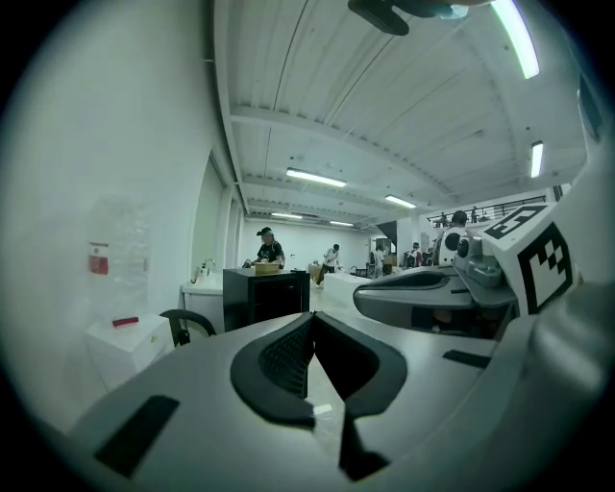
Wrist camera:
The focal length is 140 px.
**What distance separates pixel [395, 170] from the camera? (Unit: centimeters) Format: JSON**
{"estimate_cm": 248}

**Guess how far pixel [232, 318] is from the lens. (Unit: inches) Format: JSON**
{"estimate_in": 29}

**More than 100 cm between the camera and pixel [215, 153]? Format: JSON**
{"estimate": true}

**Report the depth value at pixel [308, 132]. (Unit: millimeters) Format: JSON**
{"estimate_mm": 1582}

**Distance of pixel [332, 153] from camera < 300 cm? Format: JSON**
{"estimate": true}

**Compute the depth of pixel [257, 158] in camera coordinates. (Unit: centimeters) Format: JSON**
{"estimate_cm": 244}

